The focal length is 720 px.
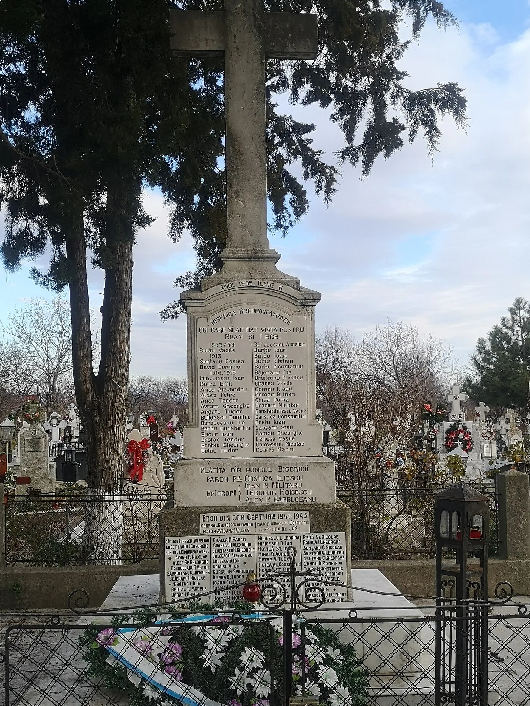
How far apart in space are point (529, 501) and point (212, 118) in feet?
22.0

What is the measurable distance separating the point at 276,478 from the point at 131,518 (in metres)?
5.23

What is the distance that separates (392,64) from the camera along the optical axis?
11.9m

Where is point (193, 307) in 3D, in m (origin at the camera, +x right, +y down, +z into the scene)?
(-0.61, -0.38, 6.18)

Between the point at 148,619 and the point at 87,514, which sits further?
the point at 87,514

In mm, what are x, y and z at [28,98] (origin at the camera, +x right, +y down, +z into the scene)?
(-3170, -3390, 9913)

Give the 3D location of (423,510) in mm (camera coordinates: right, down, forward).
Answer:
(2285, 2275, 10238)

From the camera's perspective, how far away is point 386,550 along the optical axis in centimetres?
923

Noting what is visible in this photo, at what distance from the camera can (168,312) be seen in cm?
1228

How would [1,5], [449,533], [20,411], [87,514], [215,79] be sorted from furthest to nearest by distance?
[20,411] > [215,79] > [87,514] > [1,5] > [449,533]

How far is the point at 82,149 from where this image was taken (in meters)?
8.90

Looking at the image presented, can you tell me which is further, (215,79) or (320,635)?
(215,79)

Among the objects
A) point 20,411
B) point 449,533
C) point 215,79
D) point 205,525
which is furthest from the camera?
point 20,411

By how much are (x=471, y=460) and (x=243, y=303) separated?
36.9 feet

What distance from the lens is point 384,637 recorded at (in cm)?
334

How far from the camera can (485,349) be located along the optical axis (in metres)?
37.6

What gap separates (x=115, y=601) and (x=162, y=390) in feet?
233

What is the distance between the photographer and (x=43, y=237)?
1041cm

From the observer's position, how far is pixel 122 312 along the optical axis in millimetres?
10624

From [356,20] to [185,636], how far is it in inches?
373

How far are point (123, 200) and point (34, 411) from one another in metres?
11.6

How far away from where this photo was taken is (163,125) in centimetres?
895

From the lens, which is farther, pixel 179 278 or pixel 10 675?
pixel 179 278
